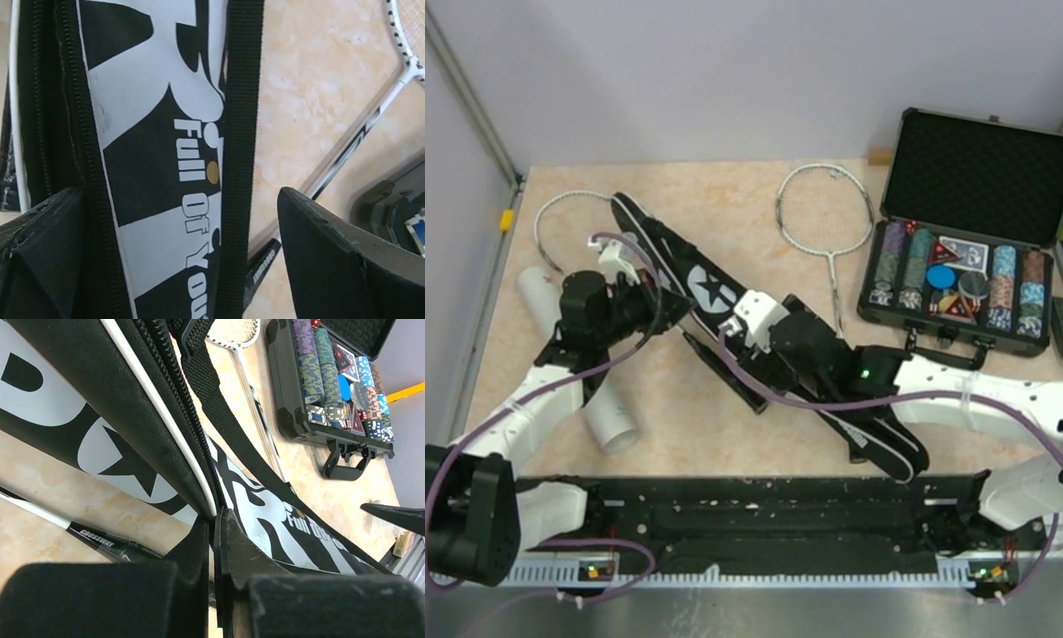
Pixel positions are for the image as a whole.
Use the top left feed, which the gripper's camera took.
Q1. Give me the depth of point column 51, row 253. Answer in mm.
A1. Roughly 108 millimeters

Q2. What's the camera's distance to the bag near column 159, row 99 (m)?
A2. Roughly 0.176 meters

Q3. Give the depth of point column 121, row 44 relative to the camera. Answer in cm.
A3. Roughly 16.0 centimeters

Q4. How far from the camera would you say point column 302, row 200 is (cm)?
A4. Roughly 12.7 centimeters

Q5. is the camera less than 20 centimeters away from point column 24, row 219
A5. Yep

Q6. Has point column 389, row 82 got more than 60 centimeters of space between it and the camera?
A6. Nope

